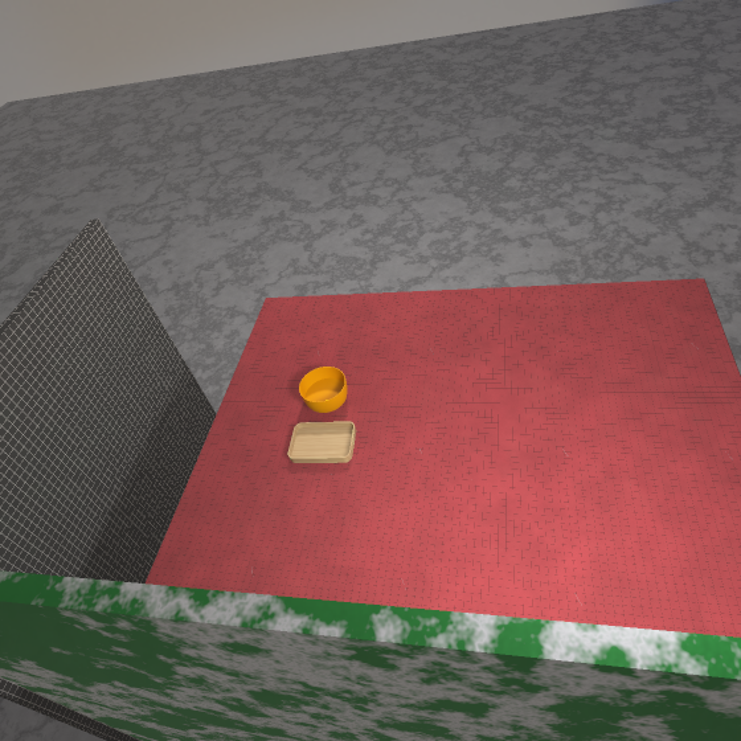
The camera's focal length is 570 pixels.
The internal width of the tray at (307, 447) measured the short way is 6.9 cm.
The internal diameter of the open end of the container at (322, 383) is 8.2 cm.
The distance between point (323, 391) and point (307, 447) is 12.0 cm.
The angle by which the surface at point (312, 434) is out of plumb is 89°.
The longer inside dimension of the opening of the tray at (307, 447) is 10.2 cm.
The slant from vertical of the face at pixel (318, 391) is 89°.
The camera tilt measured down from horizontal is 45°.
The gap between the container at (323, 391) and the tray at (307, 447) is 2.7 cm.
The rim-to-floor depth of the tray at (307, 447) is 1.1 cm.
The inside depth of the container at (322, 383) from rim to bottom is 2.7 cm.
